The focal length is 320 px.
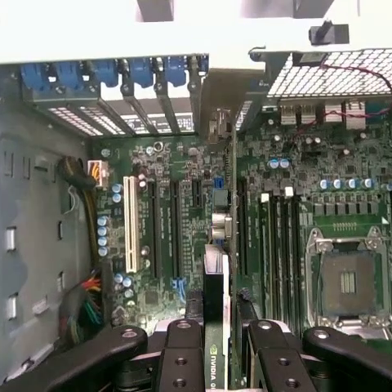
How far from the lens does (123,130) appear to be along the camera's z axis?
0.28 m

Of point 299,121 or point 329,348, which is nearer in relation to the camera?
point 329,348

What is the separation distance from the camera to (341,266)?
0.29m

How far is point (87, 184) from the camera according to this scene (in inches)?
9.91

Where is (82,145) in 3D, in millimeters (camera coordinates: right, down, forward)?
(-103, -45, 293)

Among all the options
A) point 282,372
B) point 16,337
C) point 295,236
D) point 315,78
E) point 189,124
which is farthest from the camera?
point 295,236

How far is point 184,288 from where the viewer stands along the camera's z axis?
0.971 feet

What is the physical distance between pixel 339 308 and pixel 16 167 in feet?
0.94

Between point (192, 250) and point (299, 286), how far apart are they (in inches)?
4.08

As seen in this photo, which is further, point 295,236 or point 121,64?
point 295,236

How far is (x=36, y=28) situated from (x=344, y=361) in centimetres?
18.5

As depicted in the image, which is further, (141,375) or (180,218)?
(180,218)

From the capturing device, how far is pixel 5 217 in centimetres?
18.1

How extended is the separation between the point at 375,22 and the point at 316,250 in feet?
0.65

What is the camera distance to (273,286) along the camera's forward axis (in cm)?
29.2

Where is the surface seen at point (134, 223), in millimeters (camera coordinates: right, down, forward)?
(-55, 24, 288)

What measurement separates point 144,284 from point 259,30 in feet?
0.75

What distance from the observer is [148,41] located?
0.15 meters

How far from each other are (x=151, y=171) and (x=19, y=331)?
0.543ft

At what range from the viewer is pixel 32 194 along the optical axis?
0.687 ft

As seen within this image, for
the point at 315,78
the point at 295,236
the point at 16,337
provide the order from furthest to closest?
the point at 295,236, the point at 315,78, the point at 16,337

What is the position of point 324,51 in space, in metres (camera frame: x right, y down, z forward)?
(0.062, -0.070, 0.154)

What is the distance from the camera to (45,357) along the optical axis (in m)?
0.21
